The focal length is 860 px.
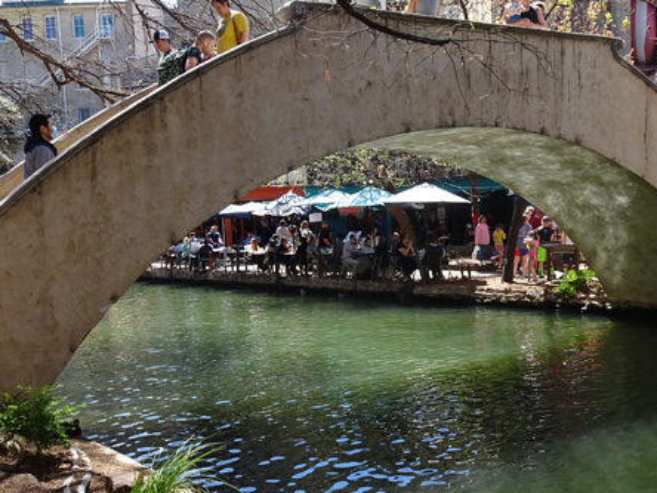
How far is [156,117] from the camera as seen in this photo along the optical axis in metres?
8.19

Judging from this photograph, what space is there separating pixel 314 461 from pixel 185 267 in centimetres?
2173

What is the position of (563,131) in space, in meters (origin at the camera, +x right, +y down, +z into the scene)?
(3.24, -1.59, 11.65)

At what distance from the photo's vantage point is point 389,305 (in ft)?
65.6

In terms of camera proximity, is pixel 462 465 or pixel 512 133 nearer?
pixel 462 465

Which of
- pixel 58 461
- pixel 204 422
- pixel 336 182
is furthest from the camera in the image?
pixel 336 182

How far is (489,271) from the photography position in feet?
76.5

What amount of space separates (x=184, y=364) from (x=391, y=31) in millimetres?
9617

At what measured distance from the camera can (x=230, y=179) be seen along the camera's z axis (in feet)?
28.8

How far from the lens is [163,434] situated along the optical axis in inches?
382

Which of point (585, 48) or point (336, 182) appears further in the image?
point (336, 182)

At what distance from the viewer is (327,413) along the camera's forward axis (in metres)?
10.4

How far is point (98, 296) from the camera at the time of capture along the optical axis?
8121mm

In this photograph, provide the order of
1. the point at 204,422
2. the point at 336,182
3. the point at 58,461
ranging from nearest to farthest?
the point at 58,461
the point at 204,422
the point at 336,182

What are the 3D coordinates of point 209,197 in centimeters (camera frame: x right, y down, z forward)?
(-118, -49, 863)

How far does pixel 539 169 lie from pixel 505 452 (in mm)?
6468

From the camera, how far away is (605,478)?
7688 mm

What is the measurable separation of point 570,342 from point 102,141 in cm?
928

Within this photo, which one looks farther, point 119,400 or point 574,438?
point 119,400

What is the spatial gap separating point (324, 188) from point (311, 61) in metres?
17.2

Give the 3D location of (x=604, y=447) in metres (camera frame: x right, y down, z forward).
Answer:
(2.82, 2.06, 8.58)

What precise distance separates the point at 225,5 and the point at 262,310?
40.1 feet

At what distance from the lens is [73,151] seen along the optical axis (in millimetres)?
7793
